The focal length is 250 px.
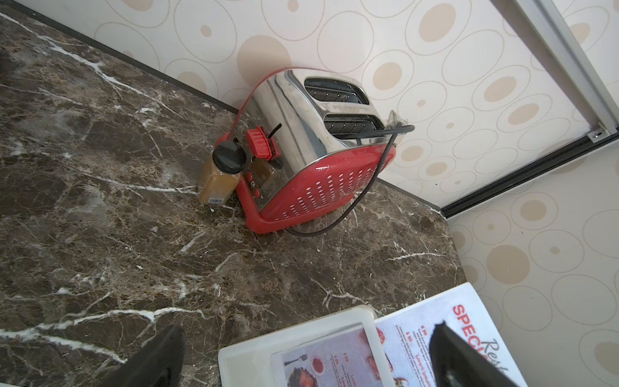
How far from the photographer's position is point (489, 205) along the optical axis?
2.633ft

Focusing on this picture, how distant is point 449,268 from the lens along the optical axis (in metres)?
0.710

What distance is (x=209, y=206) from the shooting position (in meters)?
0.390

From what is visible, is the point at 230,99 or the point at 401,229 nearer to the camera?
the point at 230,99

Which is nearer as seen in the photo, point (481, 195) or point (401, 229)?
point (401, 229)

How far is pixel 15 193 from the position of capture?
270 millimetres

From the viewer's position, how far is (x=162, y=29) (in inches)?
16.94

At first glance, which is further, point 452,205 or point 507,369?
point 452,205

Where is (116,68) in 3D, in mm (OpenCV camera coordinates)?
(-323, -195, 410)

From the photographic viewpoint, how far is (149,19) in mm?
418

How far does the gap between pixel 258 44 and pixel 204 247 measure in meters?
0.352

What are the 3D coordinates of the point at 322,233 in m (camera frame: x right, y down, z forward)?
(0.027, 0.076, 0.499)

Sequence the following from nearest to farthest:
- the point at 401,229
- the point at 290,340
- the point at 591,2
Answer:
the point at 290,340, the point at 591,2, the point at 401,229

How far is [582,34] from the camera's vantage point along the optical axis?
453mm

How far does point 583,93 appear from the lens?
0.508 m

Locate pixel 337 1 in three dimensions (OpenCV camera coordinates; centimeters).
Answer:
(4.6, -29.5, 41.1)

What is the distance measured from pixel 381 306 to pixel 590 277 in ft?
1.693

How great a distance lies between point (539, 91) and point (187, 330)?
78.9 cm

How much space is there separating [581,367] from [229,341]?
30.13 inches

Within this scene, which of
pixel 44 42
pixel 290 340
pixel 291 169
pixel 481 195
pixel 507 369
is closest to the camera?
pixel 507 369

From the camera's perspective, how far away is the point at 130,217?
1.057ft

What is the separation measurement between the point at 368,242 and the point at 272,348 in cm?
36.3

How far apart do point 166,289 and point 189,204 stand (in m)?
0.119
